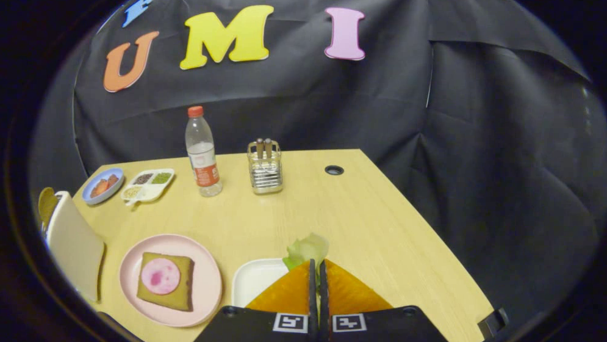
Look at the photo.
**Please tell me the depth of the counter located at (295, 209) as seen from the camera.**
41cm

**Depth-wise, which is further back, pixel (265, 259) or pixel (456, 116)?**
Pixel (456, 116)

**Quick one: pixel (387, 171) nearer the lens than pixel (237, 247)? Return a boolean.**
False

